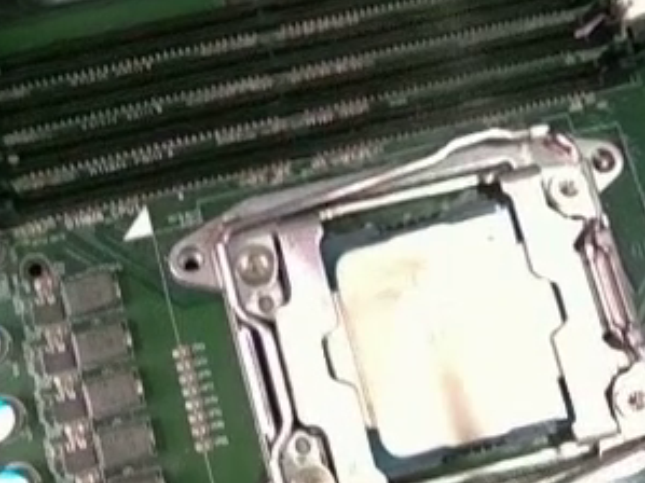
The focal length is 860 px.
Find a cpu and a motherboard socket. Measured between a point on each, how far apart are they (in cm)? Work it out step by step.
Cpu: at (451, 328), depth ≈ 17.4 cm
Motherboard socket: at (279, 374), depth ≈ 17.3 cm
Gap across the image ≈ 3.6 cm
Depth gap = 17.4 - 17.3 = 0.1 cm
Total distance = √(gap across the image² + depth gap²) = √(3.6² + 0.1²) = 3.6 cm
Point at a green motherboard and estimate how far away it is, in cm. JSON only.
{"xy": [216, 438], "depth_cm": 17.5}
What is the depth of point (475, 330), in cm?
17.4
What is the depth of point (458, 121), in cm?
18.9
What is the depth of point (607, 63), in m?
0.189
